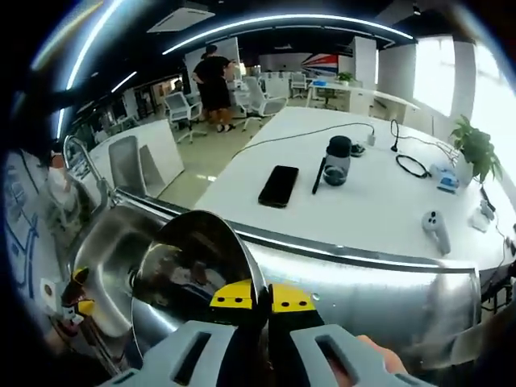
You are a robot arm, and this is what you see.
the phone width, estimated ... 7 cm
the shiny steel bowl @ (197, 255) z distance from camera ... 18 cm
